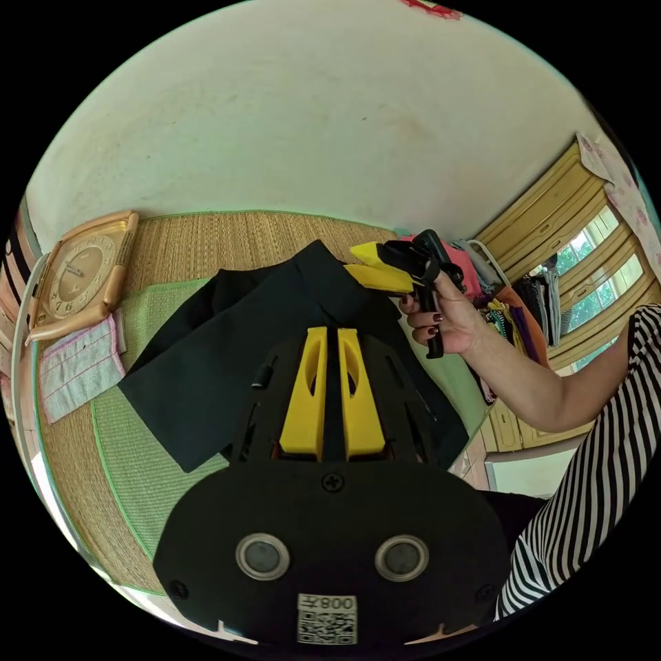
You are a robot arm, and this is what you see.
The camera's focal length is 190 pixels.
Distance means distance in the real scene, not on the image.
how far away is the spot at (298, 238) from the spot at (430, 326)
48.5 cm
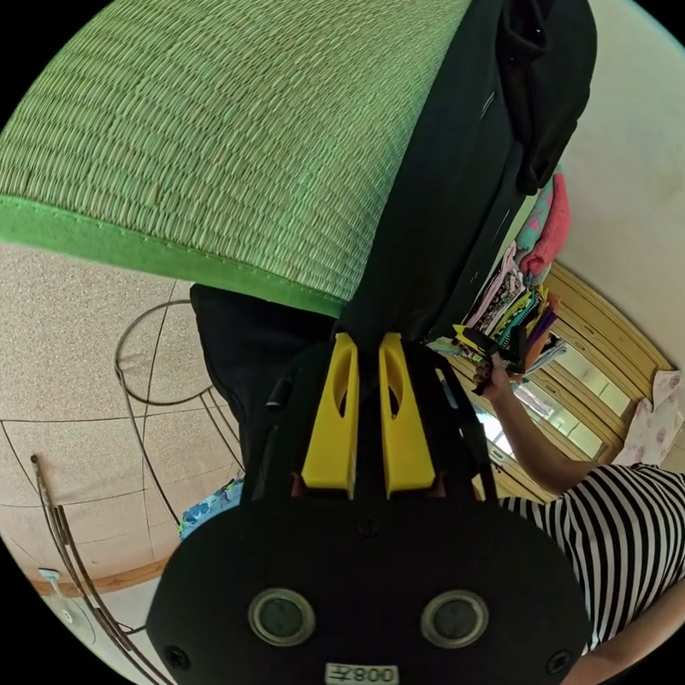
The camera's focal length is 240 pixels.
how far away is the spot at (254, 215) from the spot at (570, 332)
199.8 cm
